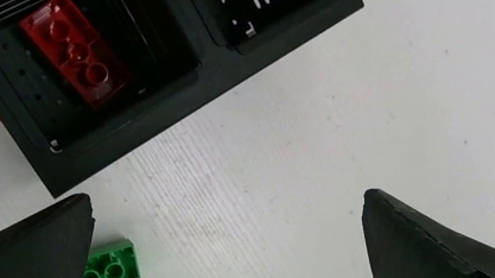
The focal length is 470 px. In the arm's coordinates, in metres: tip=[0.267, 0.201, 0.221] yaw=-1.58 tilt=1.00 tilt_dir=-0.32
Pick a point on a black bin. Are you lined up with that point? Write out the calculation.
Black bin: at (97, 149)
Spot straight below the gripper: (116, 183)
Error right in the image ≈ -0.030 m
Error up in the image ≈ 0.019 m
Image right, in the arm's axes = (cos(yaw), sin(yaw)) = (cos(-1.58), sin(-1.58)) = (-0.009, -1.000)
Image up, in the arm's axes = (-sin(yaw), cos(yaw)) = (1.000, -0.009)
Move = error right × image right + error up × image up = -0.030 × (-0.009, -1.000) + 0.019 × (1.000, -0.009) = (0.019, 0.030) m
New position = tip + move = (0.267, 0.201) + (0.019, 0.030) = (0.286, 0.231) m
Length of the move = √(0.019² + 0.030²) = 0.036 m
Lined up (within 0.02 m)? 0.036 ≥ 0.02, so no
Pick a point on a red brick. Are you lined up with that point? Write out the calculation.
Red brick: at (75, 49)
Spot straight below the gripper: (116, 183)
Error right in the image ≈ -0.032 m
Error up in the image ≈ 0.084 m
Image right, in the arm's axes = (cos(yaw), sin(yaw)) = (cos(-1.58), sin(-1.58)) = (-0.009, -1.000)
Image up, in the arm's axes = (-sin(yaw), cos(yaw)) = (1.000, -0.009)
Move = error right × image right + error up × image up = -0.032 × (-0.009, -1.000) + 0.084 × (1.000, -0.009) = (0.084, 0.031) m
New position = tip + move = (0.267, 0.201) + (0.084, 0.031) = (0.351, 0.232) m
Length of the move = √(0.084² + 0.031²) = 0.090 m
Lined up (within 0.02 m)? 0.090 ≥ 0.02, so no
